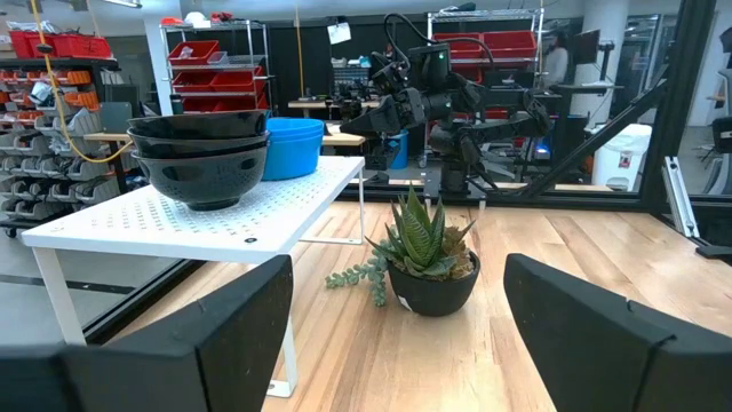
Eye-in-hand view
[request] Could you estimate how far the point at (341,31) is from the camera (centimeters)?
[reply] 443.0 centimeters
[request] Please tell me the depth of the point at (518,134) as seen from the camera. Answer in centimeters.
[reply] 78.8 centimeters
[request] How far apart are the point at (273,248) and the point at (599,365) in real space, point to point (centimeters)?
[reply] 22.2 centimeters
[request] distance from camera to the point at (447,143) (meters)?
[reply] 0.721 meters
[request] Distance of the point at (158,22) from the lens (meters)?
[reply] 4.520 meters
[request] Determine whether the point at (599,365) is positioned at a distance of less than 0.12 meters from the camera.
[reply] yes
